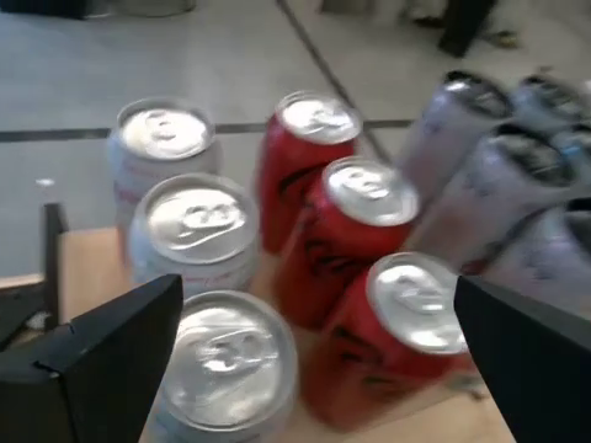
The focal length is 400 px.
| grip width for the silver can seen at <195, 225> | 5.9 centimetres |
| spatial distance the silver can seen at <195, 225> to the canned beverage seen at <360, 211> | 8.7 centimetres |
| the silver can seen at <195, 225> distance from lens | 18.6 centimetres |
